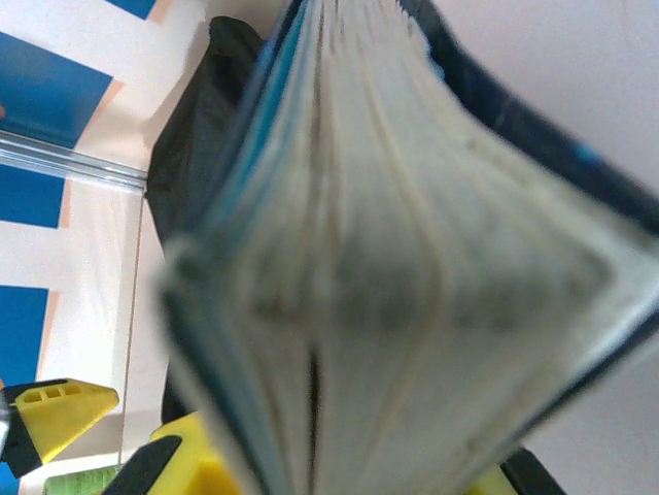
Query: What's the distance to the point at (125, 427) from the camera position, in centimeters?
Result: It's 68.2 centimeters away.
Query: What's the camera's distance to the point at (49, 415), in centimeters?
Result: The camera is 27.9 centimeters from the point at (49, 415).
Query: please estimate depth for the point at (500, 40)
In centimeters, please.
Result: Estimated at 26.3 centimeters.
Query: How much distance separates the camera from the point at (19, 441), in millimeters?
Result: 269 millimeters or so.
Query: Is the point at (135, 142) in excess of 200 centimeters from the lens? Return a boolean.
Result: false
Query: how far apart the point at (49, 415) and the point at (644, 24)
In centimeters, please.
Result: approx 42.8 centimeters
